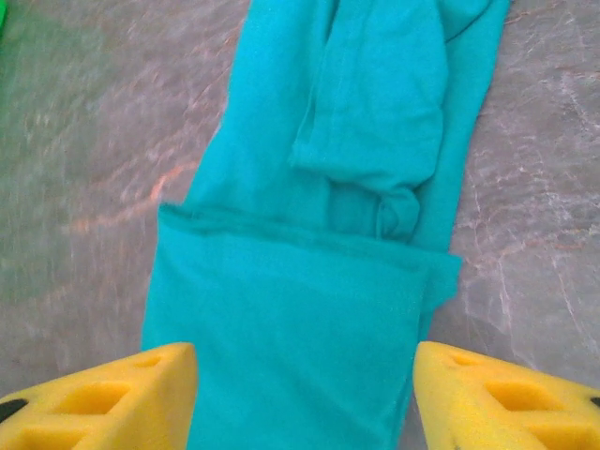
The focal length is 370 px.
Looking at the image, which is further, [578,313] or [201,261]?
[201,261]

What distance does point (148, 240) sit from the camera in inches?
9.97

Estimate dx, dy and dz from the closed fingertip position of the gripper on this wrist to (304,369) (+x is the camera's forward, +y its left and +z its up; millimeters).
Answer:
(82, 0, -36)

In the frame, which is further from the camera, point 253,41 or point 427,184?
point 253,41

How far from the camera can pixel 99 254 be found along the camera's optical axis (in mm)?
268

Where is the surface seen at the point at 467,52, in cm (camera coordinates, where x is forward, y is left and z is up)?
(19.0, -8.5, 8.8)

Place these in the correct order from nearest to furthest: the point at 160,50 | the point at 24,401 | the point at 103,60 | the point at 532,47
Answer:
the point at 24,401
the point at 532,47
the point at 160,50
the point at 103,60

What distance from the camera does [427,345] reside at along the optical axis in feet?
0.285

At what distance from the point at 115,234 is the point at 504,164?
0.254 meters

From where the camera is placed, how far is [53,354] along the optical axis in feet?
0.868

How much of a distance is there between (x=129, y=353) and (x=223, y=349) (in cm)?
9.1

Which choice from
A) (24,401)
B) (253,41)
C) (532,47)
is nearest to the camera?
(24,401)

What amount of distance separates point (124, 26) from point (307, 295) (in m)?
0.294

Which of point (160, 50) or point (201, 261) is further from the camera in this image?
point (160, 50)

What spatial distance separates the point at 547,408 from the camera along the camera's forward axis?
66mm

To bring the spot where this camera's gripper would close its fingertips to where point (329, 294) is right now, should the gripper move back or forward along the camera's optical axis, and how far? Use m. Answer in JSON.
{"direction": "forward", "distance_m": 0.085}

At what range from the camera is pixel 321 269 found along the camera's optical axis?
0.180m

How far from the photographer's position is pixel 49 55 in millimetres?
352

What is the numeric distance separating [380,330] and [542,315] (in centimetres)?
7.0

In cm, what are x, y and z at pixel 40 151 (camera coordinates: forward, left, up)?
(32.4, 23.5, 6.3)

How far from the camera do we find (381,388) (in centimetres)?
16.7

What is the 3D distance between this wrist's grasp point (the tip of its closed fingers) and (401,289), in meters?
0.086

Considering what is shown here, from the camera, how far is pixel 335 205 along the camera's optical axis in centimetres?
19.7

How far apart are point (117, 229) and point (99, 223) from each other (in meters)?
0.020

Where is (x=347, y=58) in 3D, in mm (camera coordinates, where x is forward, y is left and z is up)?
(209, -25, 94)

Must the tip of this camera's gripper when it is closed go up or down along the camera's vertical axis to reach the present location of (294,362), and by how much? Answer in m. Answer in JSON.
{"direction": "down", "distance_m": 0.033}

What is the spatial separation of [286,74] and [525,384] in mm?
186
